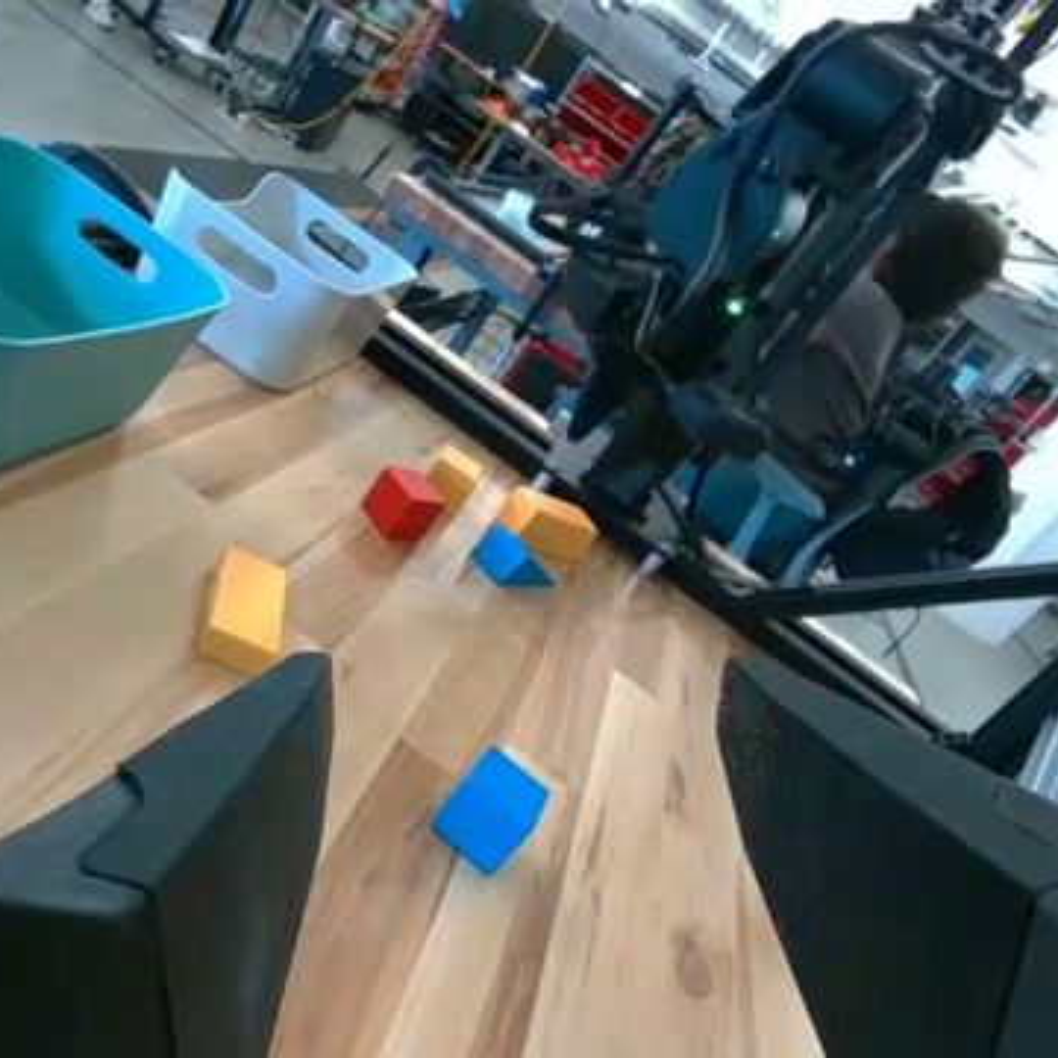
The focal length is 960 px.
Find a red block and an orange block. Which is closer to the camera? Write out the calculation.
Red block: at (401, 504), depth ≈ 53.2 cm
Orange block: at (245, 618), depth ≈ 37.8 cm
Compare the depths: 37.8 < 53.2
Closer: orange block
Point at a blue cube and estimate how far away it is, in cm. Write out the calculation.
Pixel: (486, 818)
Endpoints: (459, 853), (525, 771)
Size in pixels = √((525 − 459)² + (853 − 771)²) = 105 px
True size ≈ 4.0 cm
Distance = focal length × true size / size in pixels = 960 × 4.0 / 105 = 36.6 cm
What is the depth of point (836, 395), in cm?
58.3
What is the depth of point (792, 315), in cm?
50.9
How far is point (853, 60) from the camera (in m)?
0.48
